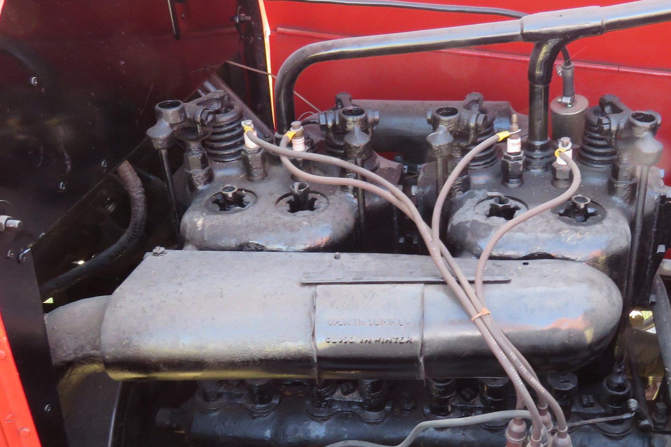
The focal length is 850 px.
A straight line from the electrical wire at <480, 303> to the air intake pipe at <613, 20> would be 368 mm long.
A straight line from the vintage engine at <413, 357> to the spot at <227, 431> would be 336 mm long.
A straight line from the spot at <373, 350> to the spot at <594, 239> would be 301 mm long.
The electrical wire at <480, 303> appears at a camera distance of 851 mm.
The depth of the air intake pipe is 959 mm.
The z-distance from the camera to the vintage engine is 895 mm.
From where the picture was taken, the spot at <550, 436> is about 873 mm away.
